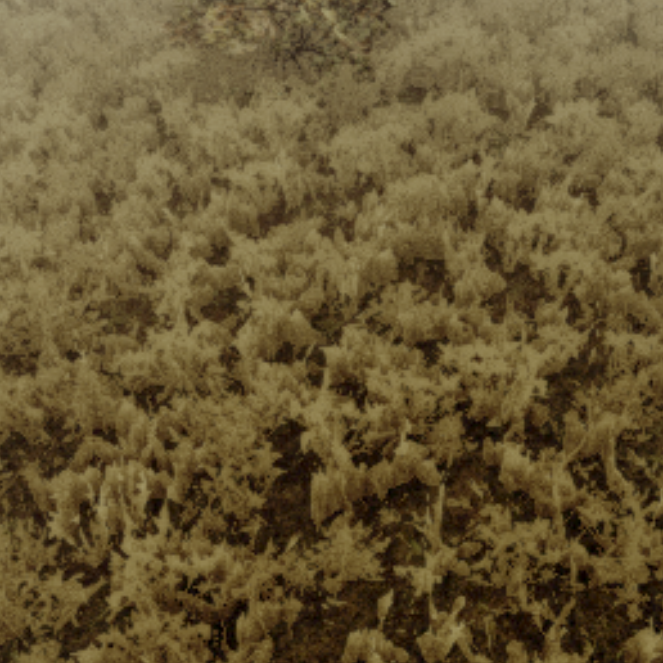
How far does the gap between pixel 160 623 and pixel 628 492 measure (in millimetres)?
2689

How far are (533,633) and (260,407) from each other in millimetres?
2005

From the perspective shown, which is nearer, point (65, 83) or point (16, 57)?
point (65, 83)

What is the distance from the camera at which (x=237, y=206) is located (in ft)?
21.6

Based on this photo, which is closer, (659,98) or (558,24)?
(659,98)

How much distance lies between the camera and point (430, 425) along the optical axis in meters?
5.22

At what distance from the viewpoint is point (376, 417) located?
5162 millimetres

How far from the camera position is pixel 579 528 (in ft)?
16.4

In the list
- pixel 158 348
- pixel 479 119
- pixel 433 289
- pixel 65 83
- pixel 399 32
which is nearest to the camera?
pixel 158 348

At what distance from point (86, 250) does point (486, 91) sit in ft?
12.8

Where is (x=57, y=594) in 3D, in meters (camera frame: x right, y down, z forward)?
(-1.31, 1.24, 4.68)

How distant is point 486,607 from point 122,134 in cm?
451

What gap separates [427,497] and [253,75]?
14.6 feet

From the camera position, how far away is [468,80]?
7.50 meters

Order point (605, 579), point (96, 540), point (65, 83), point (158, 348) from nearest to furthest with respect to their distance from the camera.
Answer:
point (605, 579) < point (96, 540) < point (158, 348) < point (65, 83)

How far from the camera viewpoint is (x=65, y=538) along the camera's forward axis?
5.27 m

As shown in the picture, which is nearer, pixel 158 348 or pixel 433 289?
pixel 158 348

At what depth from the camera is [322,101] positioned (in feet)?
26.0

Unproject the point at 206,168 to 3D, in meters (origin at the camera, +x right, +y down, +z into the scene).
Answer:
(-1.01, -1.39, 6.94)

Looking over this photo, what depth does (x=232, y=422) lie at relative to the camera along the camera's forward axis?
5.21 metres

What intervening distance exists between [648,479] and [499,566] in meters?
1.25

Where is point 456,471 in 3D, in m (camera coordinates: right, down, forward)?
(0.82, 0.85, 5.39)

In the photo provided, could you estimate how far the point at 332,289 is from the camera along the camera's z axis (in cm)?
618
